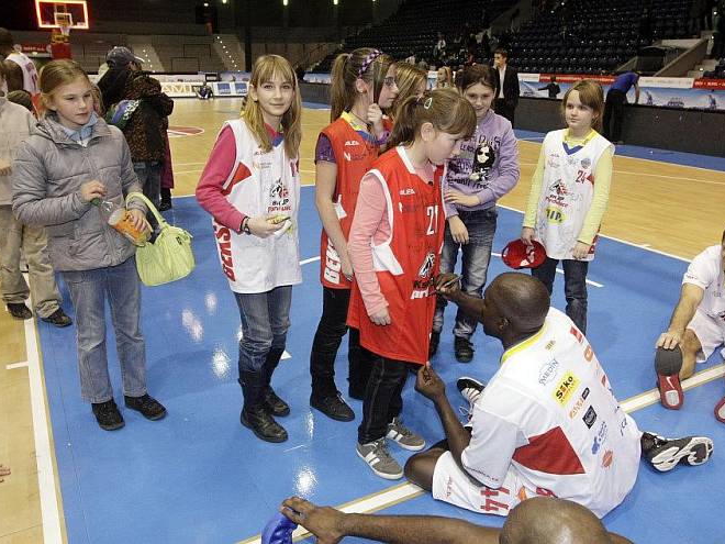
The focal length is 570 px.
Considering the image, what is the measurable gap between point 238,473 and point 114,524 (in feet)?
1.85

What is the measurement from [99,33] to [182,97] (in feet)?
29.7

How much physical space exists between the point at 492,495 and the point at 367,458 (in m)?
0.64

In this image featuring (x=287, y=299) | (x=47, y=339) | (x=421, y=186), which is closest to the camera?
(x=421, y=186)

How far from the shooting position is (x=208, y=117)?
17.2 m

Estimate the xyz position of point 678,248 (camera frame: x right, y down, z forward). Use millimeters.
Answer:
(3312, -242, 6027)

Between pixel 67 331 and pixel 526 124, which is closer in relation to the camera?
pixel 67 331

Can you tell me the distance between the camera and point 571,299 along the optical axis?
3676mm

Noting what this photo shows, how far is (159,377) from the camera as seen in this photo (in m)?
3.57

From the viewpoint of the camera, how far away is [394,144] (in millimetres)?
2473

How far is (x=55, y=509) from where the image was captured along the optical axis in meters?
2.48

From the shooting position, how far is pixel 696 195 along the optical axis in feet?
27.5

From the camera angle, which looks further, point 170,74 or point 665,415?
point 170,74

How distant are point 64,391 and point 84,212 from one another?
132cm

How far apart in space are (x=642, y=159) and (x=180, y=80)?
2180cm

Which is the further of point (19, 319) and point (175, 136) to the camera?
point (175, 136)

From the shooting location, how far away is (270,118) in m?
2.64

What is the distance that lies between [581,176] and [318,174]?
168 centimetres

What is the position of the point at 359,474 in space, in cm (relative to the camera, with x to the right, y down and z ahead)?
(-1, 96, 273)

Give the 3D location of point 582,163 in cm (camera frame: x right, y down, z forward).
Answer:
(131, -65, 341)

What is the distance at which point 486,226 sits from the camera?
142 inches

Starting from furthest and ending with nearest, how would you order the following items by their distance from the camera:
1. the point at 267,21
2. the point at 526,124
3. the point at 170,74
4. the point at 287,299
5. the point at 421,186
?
the point at 267,21 > the point at 170,74 > the point at 526,124 > the point at 287,299 > the point at 421,186

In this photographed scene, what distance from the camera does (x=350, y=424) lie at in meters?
3.12
